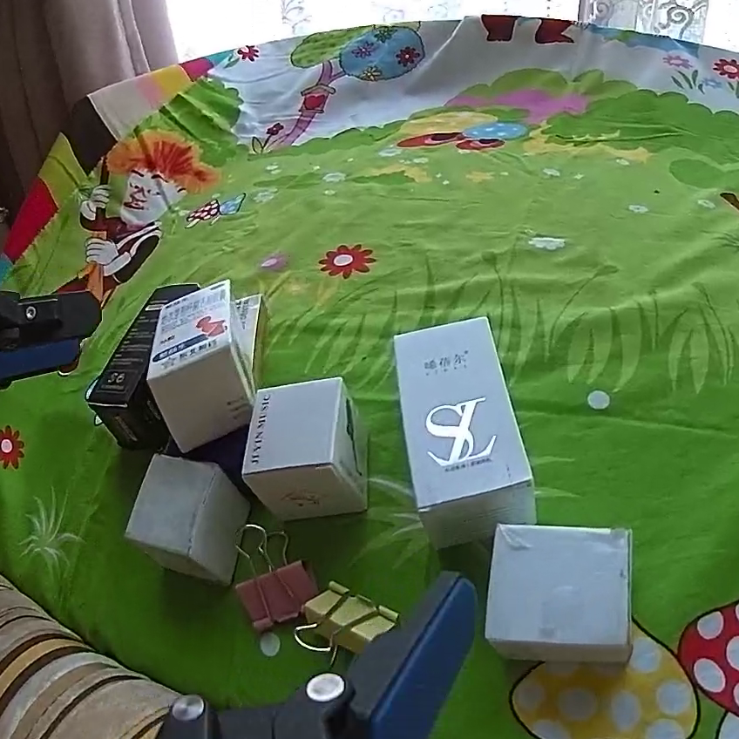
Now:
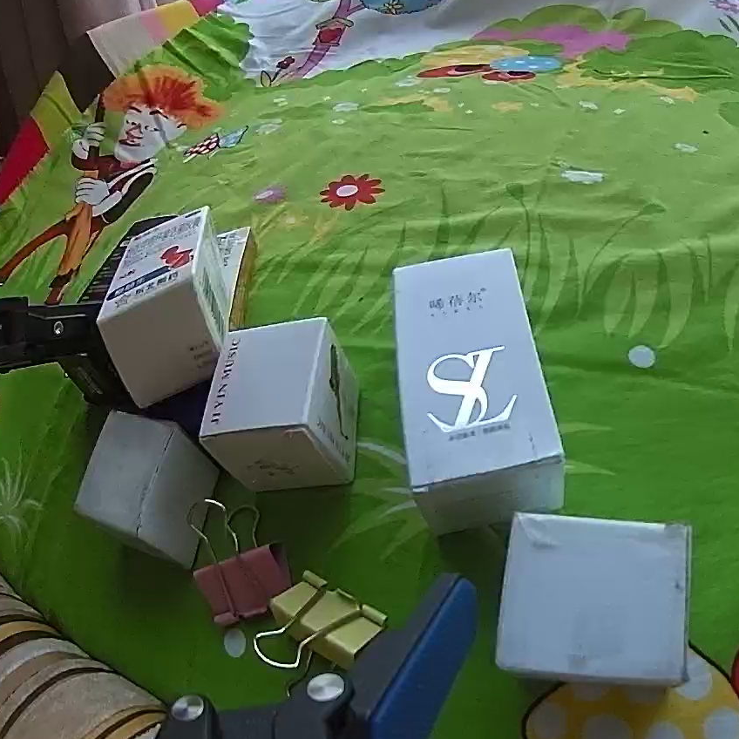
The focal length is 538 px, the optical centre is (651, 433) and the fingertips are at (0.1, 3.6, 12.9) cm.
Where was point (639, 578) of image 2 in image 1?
[592, 570]
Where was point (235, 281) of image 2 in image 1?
[253, 342]
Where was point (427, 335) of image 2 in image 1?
[424, 390]
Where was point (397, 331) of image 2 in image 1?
[400, 387]
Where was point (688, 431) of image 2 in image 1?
[638, 459]
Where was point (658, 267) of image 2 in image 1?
[611, 322]
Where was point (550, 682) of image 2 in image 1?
[531, 662]
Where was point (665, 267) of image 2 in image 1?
[617, 321]
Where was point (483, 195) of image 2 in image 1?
[462, 263]
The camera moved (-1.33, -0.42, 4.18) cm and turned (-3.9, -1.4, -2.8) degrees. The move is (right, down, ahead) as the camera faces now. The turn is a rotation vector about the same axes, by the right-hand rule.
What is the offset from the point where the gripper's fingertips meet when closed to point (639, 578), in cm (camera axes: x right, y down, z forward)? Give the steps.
Match in image 1: (592, 570)
Lens distortion: small
Without the rotation = (592, 570) rotated by (3.9, 1.4, 2.8) degrees = (600, 529)
Parallax in y = 529 - 578 = -49 px
Pixels from centre = 529 - 433 = 96 px
Depth = (focal length · move down - pixels from centre · move ahead) / parallax = (538 · (-0.42) - 96 · 4.18) / (-49) = (-225.96 - 401.28) / (-49) = -627.24 / (-49) = 12.8 cm
Right of the camera = (x - centre x) · depth / focal length = (639 - 651) · 12.8 / 538 = -0.3 cm
Down from the camera = (y - centre y) · depth / focal length = (578 - 433) · 12.8 / 538 = 3.4 cm
From the fingertips = (right, down, depth) - fingertips = (-0.3, 3.4, 12.8) - (0.1, 3.6, 12.9) = (-0.4, -0.2, -0.1) cm
Is that point where the fingertips would close? yes
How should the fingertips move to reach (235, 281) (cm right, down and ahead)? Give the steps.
Match in image 1: (253, 342)
Lens distortion: too large to triangulate
Estimated depth ≈ 17.5 cm
Right of the camera ≈ -18.2 cm
Down from the camera ≈ -6.7 cm
From the fingertips = (right, down, depth) - fingertips = (-18.2, -6.7, 17.5) - (0.1, 3.6, 12.9) = (-18.3, -10.3, 4.6) cm
Is that point where the fingertips would close? no
